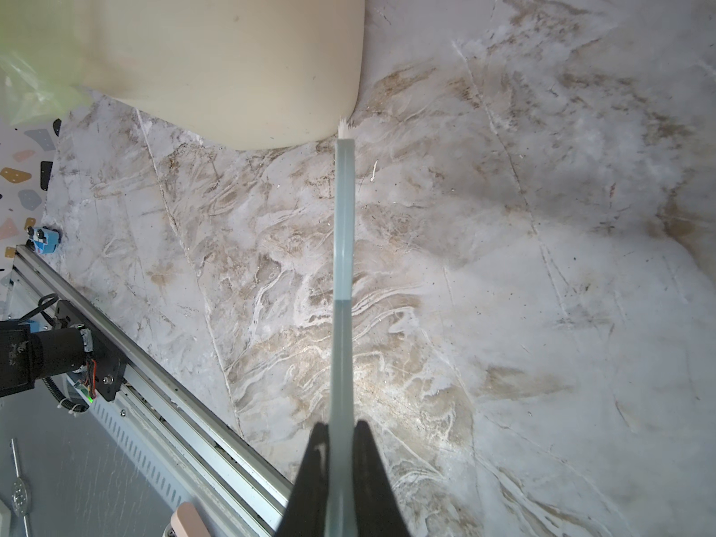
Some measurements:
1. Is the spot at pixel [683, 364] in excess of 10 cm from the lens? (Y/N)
Y
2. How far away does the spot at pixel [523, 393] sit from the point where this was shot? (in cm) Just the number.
23.6
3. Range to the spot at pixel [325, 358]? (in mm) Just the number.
300
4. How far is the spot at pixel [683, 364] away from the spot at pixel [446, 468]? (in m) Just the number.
0.172
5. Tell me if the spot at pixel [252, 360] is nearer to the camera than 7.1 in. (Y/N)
N
